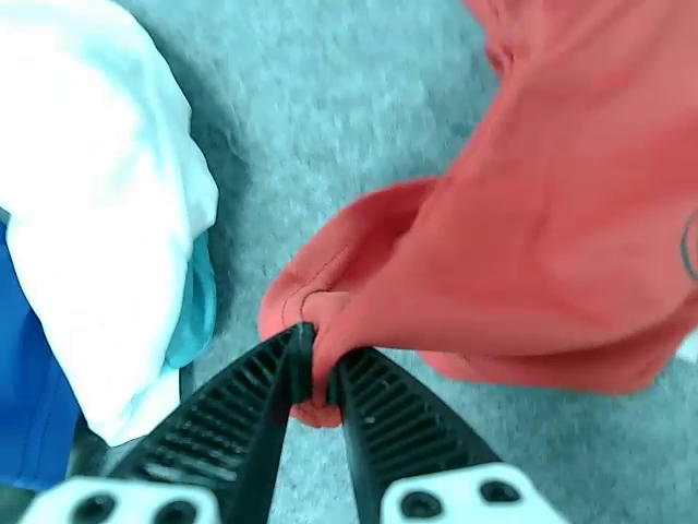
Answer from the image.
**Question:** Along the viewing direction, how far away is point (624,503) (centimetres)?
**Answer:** approximately 22.0cm

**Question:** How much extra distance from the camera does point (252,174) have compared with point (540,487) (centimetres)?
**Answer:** approximately 3.5cm

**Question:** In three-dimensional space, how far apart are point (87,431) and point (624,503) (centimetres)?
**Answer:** approximately 26.4cm

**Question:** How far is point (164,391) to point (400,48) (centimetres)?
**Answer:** approximately 21.1cm

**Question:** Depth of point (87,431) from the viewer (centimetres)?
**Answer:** approximately 26.5cm

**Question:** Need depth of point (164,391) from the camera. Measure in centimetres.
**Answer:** approximately 24.8cm

